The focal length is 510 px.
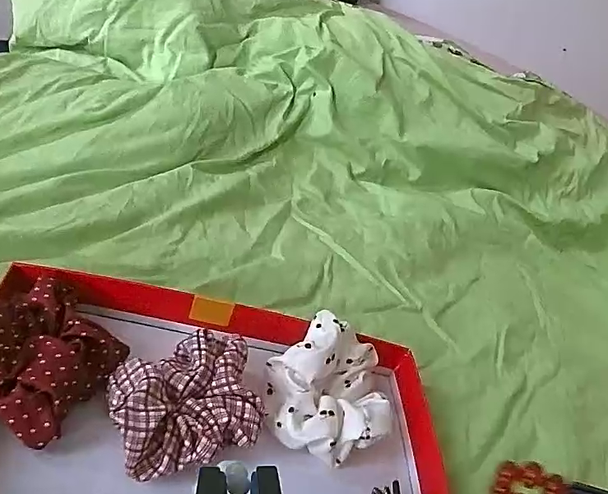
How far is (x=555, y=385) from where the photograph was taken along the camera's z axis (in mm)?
413

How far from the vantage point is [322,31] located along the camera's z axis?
57.2 cm

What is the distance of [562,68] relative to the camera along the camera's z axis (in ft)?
2.757

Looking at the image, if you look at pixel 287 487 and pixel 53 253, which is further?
pixel 53 253

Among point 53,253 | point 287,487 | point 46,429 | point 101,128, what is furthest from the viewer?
point 101,128

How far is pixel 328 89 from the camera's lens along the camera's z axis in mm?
559

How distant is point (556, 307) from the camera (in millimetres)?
532

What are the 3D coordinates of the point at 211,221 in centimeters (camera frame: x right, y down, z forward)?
(-7.7, -2.2, 41.9)

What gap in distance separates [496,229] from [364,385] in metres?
0.366

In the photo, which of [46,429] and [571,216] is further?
[571,216]

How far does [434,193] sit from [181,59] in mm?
327

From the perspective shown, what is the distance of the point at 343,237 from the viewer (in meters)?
0.467

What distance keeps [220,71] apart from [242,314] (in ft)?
1.112

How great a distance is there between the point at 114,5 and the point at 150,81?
126 millimetres

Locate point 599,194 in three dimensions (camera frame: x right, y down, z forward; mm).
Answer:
(418, -94, 630)

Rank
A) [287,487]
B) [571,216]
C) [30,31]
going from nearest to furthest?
[287,487] < [30,31] < [571,216]

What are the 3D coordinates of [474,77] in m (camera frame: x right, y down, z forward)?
(0.217, -0.222, 0.596)

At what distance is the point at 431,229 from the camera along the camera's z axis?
521 millimetres

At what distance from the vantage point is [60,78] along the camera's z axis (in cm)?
46.6

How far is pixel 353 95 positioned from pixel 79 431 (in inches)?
18.26

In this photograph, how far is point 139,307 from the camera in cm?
29.4

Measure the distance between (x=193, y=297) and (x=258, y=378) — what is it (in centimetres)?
6.2

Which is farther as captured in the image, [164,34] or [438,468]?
[164,34]
